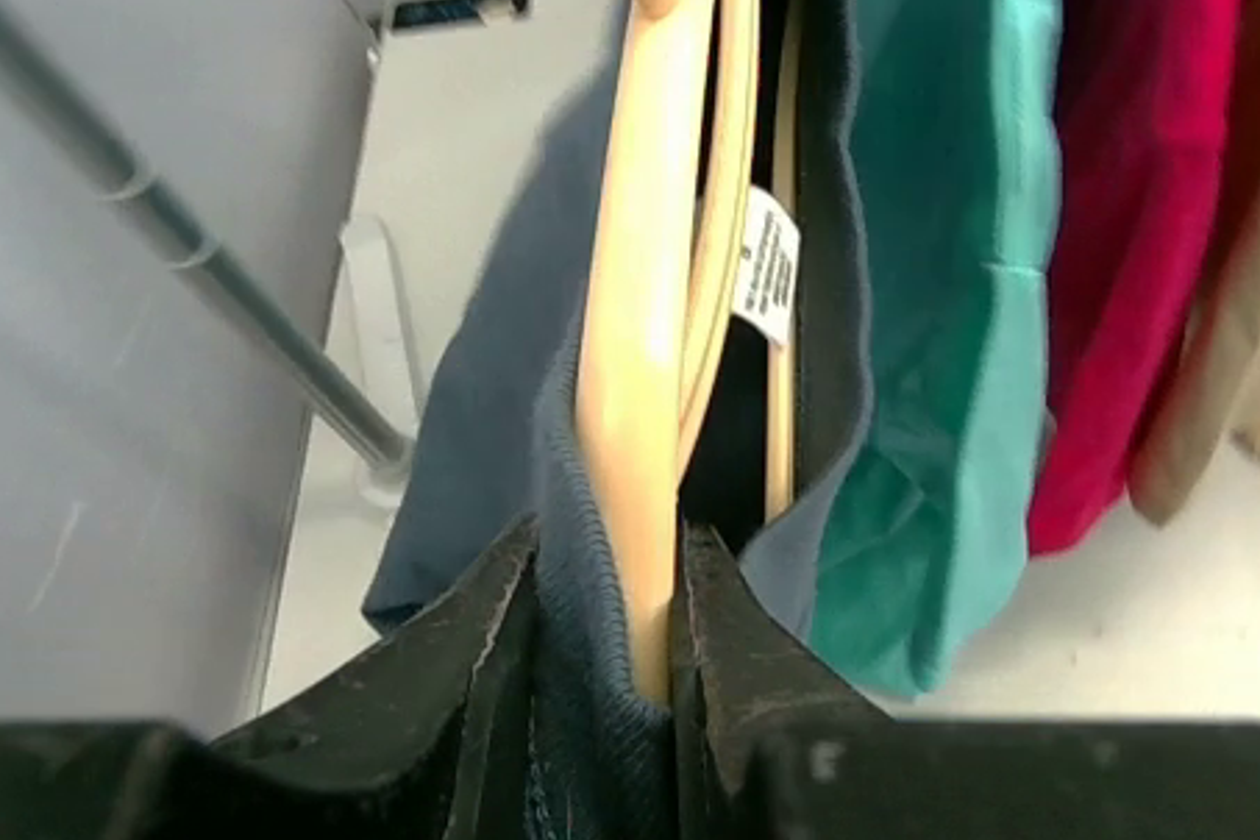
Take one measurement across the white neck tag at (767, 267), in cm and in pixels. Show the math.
Physical span ≈ 2.1 cm
Opposite edges: (759, 330), (777, 201)
Apparent span = √((777 - 759)² + (330 - 201)²) = 130 px
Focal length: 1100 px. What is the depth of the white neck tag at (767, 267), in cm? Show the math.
Distance = focal length · physical span / apparent span = 1100 · 2.1 / 130 = 17.8 cm
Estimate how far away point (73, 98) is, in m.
0.354
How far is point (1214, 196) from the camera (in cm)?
32.5
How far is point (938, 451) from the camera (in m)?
0.319
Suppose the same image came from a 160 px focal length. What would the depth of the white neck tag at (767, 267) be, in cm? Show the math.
Distance = focal length · physical span / apparent span = 160 · 2.1 / 130 = 2.6 cm
